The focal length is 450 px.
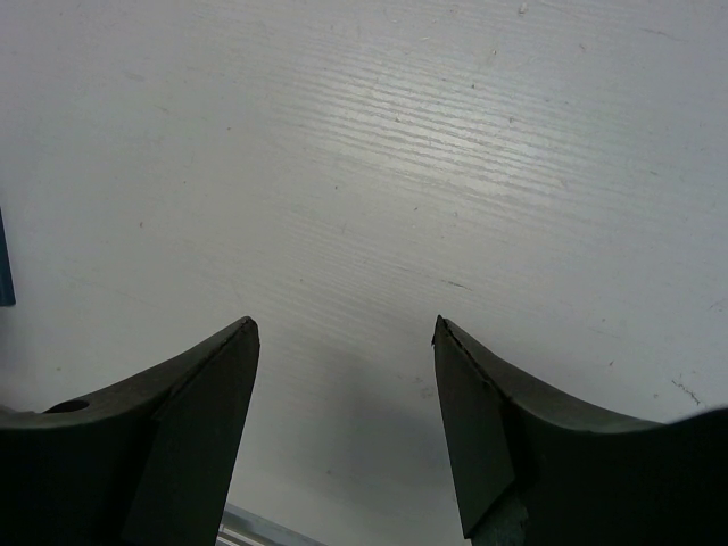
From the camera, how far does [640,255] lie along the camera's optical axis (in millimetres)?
199

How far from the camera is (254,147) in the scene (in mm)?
228

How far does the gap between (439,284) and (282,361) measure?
0.09m

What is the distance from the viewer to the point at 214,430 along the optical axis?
0.11 meters

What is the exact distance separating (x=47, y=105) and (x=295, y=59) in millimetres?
147

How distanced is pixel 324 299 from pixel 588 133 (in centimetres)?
14.6

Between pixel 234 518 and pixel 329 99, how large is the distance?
0.761 ft

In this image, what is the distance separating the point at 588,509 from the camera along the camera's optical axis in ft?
0.18

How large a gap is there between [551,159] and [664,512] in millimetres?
187

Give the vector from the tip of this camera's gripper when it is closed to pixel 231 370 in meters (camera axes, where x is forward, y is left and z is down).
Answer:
(-0.030, 0.029, 0.008)

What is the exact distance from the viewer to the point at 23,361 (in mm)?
265

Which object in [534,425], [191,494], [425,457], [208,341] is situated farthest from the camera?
[425,457]

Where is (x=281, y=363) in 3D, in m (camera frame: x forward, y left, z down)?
(0.235, 0.044, 0.044)

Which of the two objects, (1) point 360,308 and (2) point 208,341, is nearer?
(2) point 208,341

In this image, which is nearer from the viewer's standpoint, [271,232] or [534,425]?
[534,425]

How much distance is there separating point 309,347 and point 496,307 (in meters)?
0.10

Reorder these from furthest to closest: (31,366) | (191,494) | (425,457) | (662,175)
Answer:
(31,366), (425,457), (662,175), (191,494)

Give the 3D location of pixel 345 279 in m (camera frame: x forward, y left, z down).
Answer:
(0.225, 0.010, 0.000)

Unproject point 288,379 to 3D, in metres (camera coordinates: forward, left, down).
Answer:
(0.235, 0.040, 0.053)

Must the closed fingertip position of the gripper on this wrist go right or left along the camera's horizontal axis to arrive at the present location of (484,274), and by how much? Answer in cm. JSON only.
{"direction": "right", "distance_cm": 6.3}

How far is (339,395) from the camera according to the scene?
0.23 metres

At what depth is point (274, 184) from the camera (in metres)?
0.23

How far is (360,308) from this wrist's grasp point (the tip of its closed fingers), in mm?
76

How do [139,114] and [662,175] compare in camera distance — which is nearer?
[662,175]

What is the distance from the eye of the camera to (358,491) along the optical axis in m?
0.23

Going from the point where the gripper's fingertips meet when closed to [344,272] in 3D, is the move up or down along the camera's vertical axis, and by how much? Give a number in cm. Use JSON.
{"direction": "up", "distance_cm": 2.0}

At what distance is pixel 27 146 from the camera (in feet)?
0.83
